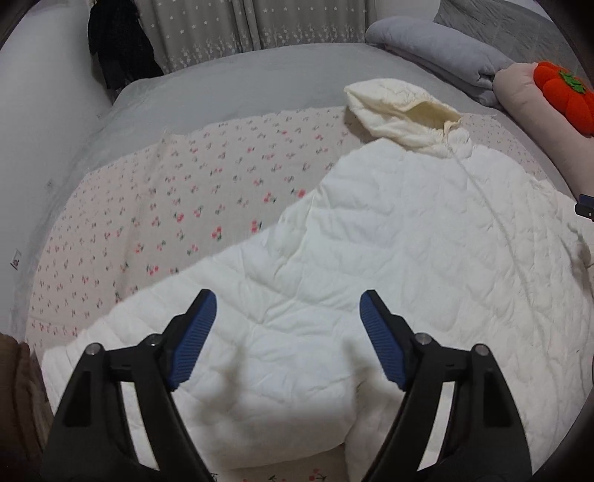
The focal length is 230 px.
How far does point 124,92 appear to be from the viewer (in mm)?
779

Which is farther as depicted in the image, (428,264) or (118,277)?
(118,277)

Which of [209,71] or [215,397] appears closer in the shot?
[215,397]

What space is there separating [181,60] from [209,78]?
1.376m

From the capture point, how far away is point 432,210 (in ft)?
0.691

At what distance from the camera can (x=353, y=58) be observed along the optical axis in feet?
2.225

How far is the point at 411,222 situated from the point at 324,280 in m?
0.110

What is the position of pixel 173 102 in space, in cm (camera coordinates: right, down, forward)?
(-34.2, -40.4, 54.6)

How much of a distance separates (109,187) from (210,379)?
39.3cm

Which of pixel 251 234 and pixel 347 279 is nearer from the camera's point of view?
pixel 347 279

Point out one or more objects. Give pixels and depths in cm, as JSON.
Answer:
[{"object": "grey bed", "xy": [230, 73], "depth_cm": 64.3}, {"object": "cherry-print mat", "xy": [167, 200], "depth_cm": 28.8}, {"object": "white quilted hooded jacket", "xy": [389, 230], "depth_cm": 20.2}, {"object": "hood", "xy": [401, 111], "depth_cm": 28.9}]

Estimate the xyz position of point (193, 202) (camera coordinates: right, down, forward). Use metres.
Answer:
(-0.121, -0.043, 0.280)

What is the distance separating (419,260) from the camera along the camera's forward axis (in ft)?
0.595

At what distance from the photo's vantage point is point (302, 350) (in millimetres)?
150

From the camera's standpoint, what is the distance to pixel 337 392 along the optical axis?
0.128 metres

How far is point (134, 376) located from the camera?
0.050 m

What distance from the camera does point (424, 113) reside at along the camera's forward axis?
295 millimetres

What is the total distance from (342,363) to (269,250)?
0.115 m
